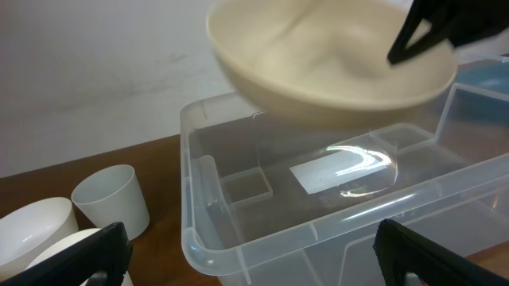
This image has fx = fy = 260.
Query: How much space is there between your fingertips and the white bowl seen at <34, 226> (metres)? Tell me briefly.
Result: About 0.428 m from the white bowl seen at <34, 226>.
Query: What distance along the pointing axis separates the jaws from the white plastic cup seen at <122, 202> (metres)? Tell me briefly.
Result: Something like 0.175 m.
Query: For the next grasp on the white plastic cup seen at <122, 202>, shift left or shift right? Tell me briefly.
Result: left
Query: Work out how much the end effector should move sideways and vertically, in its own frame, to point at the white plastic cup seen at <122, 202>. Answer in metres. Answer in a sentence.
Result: Aligning the claw with the white plastic cup seen at <122, 202> in the gripper's frame takes 0.159 m to the left and 0.127 m down.
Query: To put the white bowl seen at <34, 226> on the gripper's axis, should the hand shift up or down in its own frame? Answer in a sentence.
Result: In gripper coordinates, pointing straight at the white bowl seen at <34, 226> requires the gripper to move down.
